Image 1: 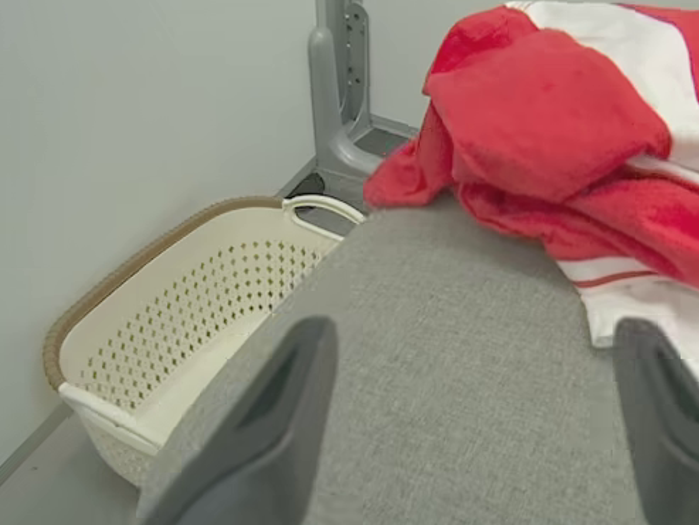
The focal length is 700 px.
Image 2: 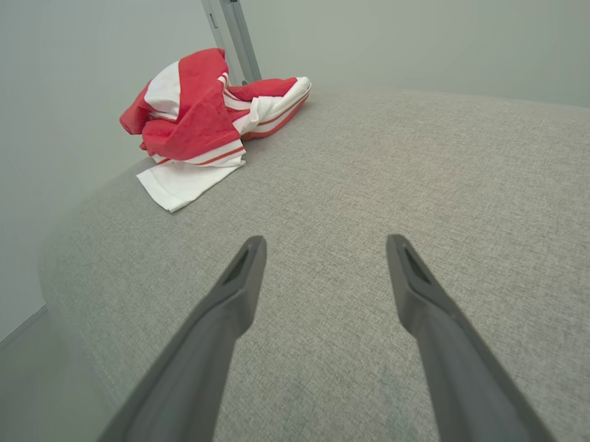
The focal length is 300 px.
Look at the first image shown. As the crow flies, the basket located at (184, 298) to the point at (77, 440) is 7 in.
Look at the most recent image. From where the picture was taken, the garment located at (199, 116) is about 12 in away.
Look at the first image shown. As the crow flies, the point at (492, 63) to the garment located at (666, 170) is 4 in.
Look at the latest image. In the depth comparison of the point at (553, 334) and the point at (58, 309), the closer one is the point at (553, 334).
